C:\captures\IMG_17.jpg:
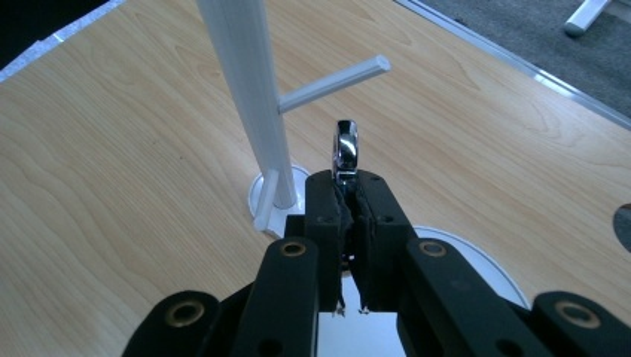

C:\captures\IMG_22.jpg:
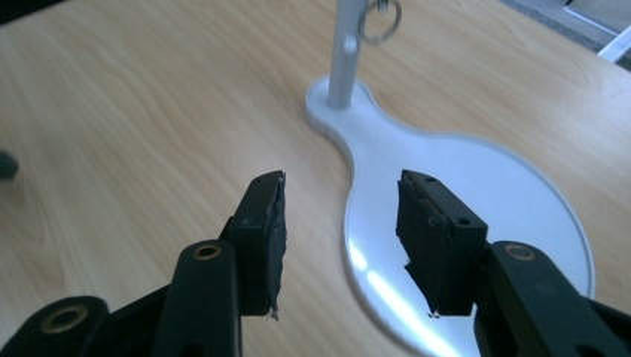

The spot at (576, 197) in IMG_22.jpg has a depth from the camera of 256mm.
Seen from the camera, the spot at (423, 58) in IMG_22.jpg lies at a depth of 328mm.
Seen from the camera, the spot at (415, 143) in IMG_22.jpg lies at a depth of 262mm.
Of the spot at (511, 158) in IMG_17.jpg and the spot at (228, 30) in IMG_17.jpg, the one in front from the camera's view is the spot at (228, 30) in IMG_17.jpg.
